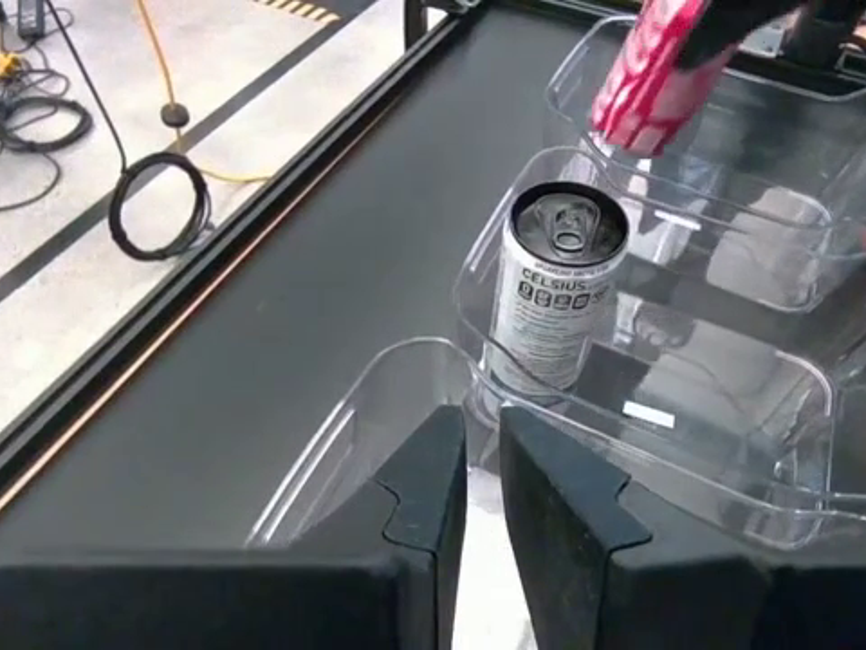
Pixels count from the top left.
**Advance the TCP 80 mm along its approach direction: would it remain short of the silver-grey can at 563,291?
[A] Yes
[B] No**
A

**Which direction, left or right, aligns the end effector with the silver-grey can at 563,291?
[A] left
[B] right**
B

